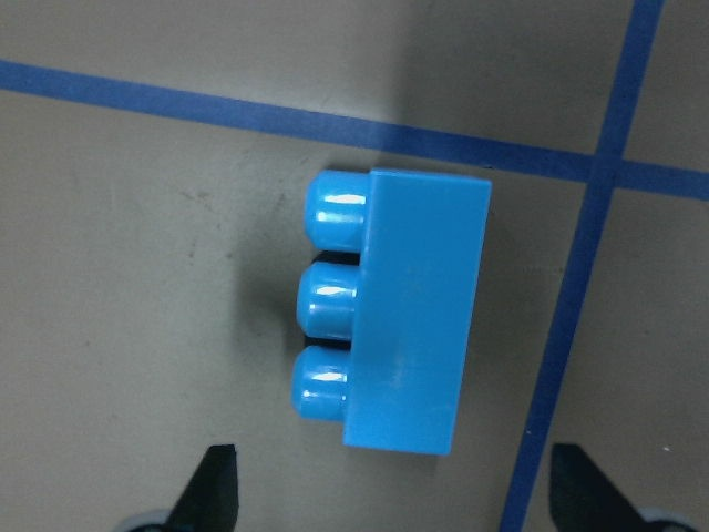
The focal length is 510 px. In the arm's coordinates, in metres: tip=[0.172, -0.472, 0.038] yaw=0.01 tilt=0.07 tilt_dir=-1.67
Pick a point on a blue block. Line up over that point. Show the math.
Blue block: at (414, 224)
Going straight down, the gripper lands at: (393, 423)
Gap right in the picture ~ 0.008 m
Gap up in the picture ~ 0.069 m
Picture right, in the arm's axes = (cos(yaw), sin(yaw)) = (cos(0.01), sin(0.01)) = (1.000, 0.010)
Picture up, in the arm's axes = (-sin(yaw), cos(yaw)) = (-0.010, 1.000)
Move = gap right * picture right + gap up * picture up = 0.008 * (1.000, 0.010) + 0.069 * (-0.010, 1.000) = (0.007, 0.069) m
Target = tip + move = (0.172, -0.472) + (0.007, 0.069) = (0.179, -0.403) m
Distance to move = sqrt(0.007**2 + 0.069**2) = 0.069 m
Already lined up (within 0.02 m)? 0.069 >= 0.02, so no
